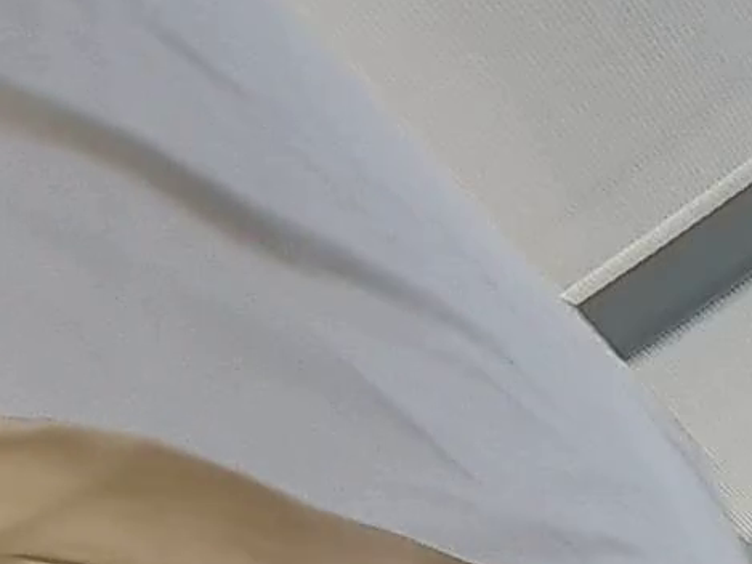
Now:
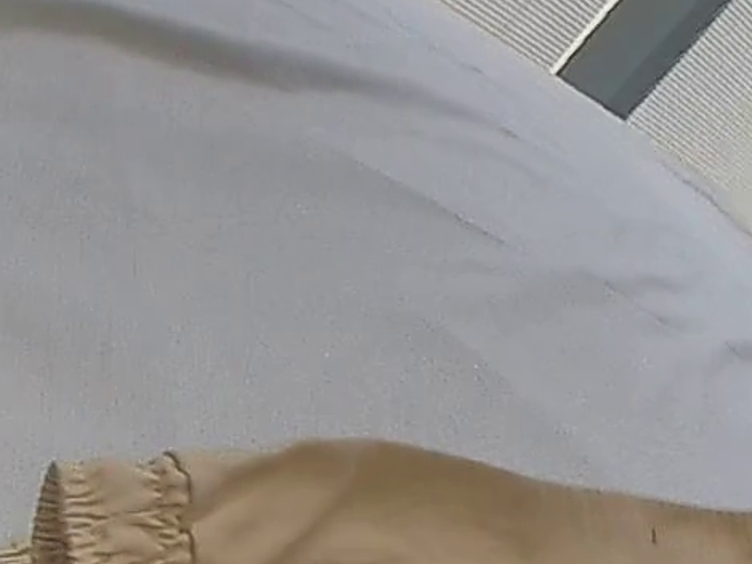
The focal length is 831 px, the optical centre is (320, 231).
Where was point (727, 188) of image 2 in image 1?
[712, 455]
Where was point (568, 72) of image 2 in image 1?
[587, 306]
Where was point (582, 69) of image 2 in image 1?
[603, 306]
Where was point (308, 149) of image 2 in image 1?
[305, 338]
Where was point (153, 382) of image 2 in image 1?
hidden
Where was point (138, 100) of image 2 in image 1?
[151, 247]
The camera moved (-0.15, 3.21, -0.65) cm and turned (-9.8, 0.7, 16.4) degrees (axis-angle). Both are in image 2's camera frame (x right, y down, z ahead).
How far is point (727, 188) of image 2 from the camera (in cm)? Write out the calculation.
Match in image 1: (712, 455)
Lens distortion: too large to triangulate
Depth by eye ~ 162.1 cm
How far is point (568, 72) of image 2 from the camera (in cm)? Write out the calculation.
Match in image 1: (587, 306)
Lens distortion: too large to triangulate
Depth by eye ~ 151.8 cm
